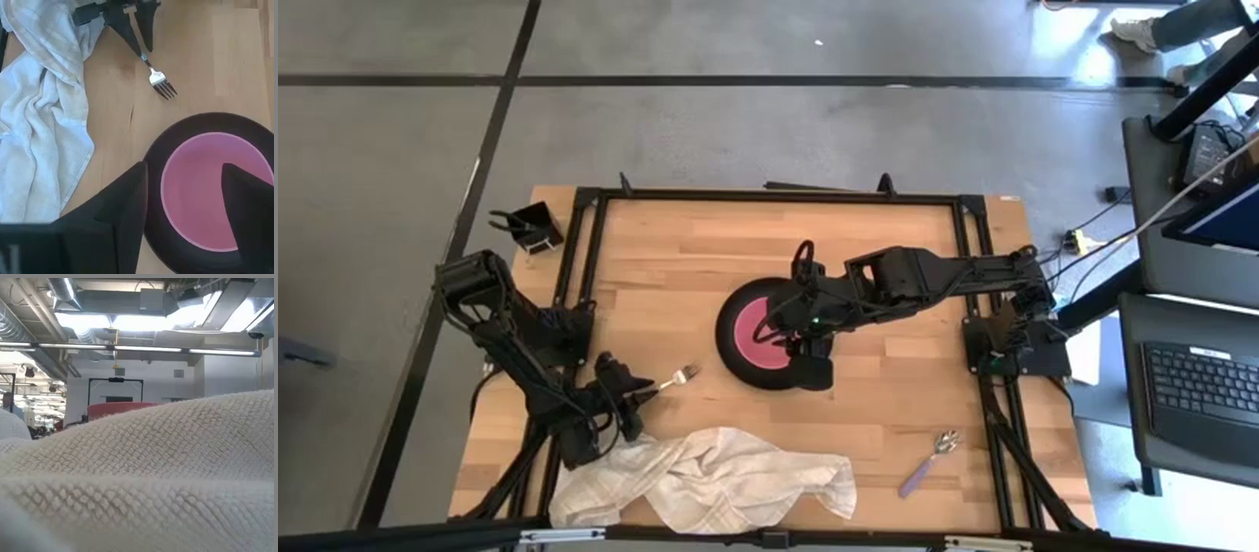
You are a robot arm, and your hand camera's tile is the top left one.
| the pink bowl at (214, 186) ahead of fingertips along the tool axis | 0.232m. |
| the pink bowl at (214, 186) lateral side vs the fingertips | Right. |
